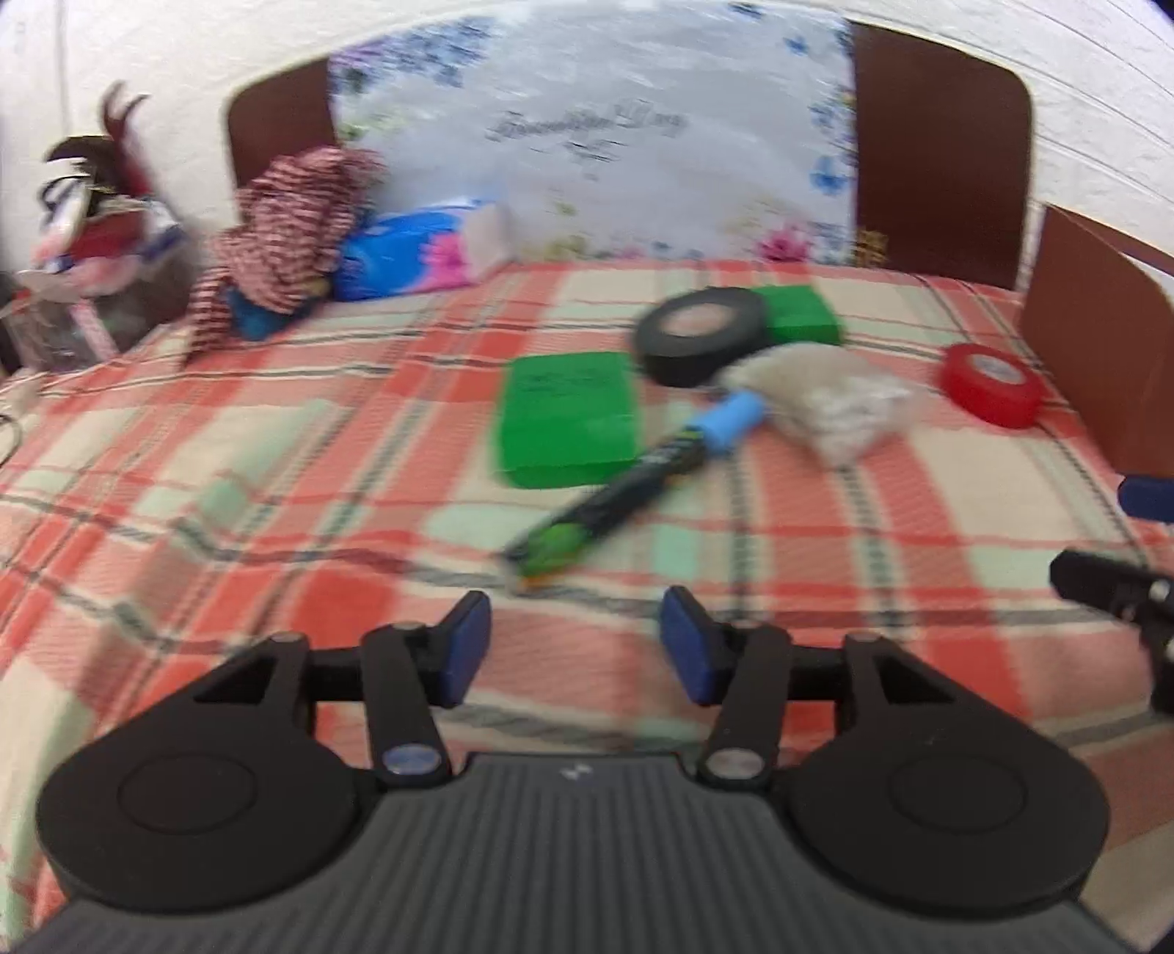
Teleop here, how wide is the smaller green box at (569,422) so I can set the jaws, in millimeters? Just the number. 56
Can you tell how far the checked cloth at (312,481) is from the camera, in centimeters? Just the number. 22.6
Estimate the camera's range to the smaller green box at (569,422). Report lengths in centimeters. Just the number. 21.1
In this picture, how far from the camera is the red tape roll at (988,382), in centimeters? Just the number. 23.2
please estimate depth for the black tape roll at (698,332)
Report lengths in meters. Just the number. 0.264
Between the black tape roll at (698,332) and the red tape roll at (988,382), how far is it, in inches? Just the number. 6.6
